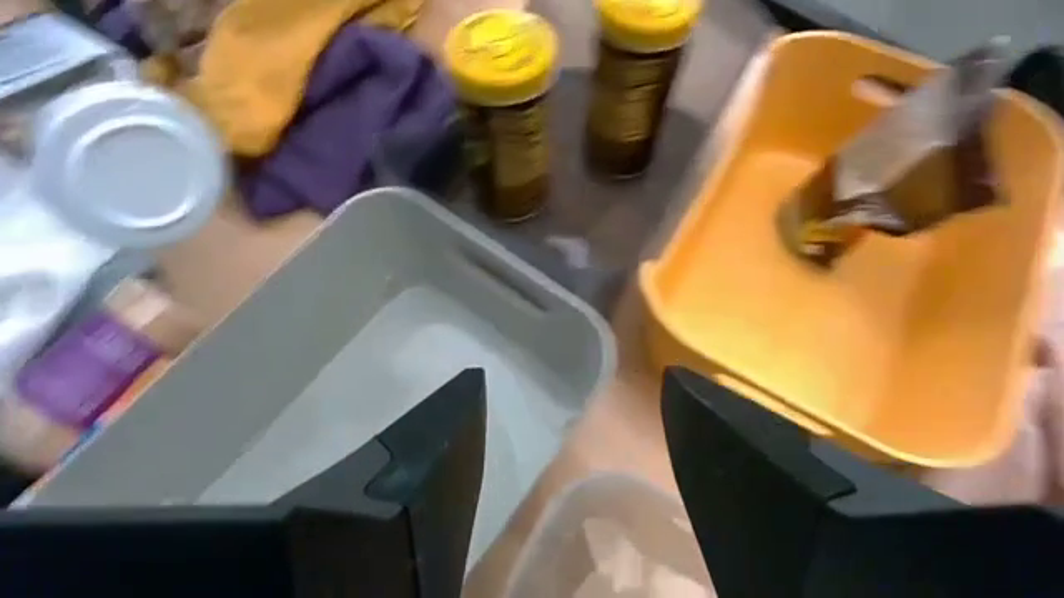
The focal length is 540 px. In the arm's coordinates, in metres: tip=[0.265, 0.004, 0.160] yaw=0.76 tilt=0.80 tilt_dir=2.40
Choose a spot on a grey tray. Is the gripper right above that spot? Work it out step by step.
Grey tray: pixel (401, 304)
Going straight down, the gripper lands at: (573, 484)
Offset right in the image ≈ -0.094 m
Offset up in the image ≈ 0.098 m
Image right, in the arm's axes = (cos(yaw), sin(yaw)) = (cos(0.76), sin(0.76)) = (0.725, 0.689)
Image up, in the arm's axes = (-sin(yaw), cos(yaw)) = (-0.689, 0.725)
Move = offset right × image right + offset up × image up = -0.094 × (0.725, 0.689) + 0.098 × (-0.689, 0.725) = (-0.136, 0.006) m
Target = tip + move = (0.265, 0.004) + (-0.136, 0.006) = (0.129, 0.010) m
Distance to move = √((-0.136)² + 0.006²) = 0.136 m
Lined up (within 0.02 m)? 0.136 ≥ 0.02, so no
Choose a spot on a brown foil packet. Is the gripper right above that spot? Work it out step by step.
Brown foil packet: pixel (906, 176)
Going straight down, the gripper lands at: (573, 484)
Offset right in the image ≈ 0.157 m
Offset up in the image ≈ 0.126 m
Image right, in the arm's axes = (cos(yaw), sin(yaw)) = (cos(0.76), sin(0.76)) = (0.725, 0.689)
Image up, in the arm's axes = (-sin(yaw), cos(yaw)) = (-0.689, 0.725)
Move = offset right × image right + offset up × image up = 0.157 × (0.725, 0.689) + 0.126 × (-0.689, 0.725) = (0.027, 0.200) m
Target = tip + move = (0.265, 0.004) + (0.027, 0.200) = (0.292, 0.204) m
Distance to move = √(0.027² + 0.200²) = 0.202 m
Lined up (within 0.02 m)? 0.202 ≥ 0.02, so no
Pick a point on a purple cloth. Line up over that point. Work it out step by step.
Purple cloth: pixel (378, 93)
Going straight down, the gripper lands at: (573, 484)
Offset right in the image ≈ -0.113 m
Offset up in the image ≈ 0.226 m
Image right, in the arm's axes = (cos(yaw), sin(yaw)) = (cos(0.76), sin(0.76)) = (0.725, 0.689)
Image up, in the arm's axes = (-sin(yaw), cos(yaw)) = (-0.689, 0.725)
Move = offset right × image right + offset up × image up = -0.113 × (0.725, 0.689) + 0.226 × (-0.689, 0.725) = (-0.238, 0.086) m
Target = tip + move = (0.265, 0.004) + (-0.238, 0.086) = (0.027, 0.090) m
Distance to move = √((-0.238)² + 0.086²) = 0.253 m
Already lined up (within 0.02 m)? 0.253 ≥ 0.02, so no
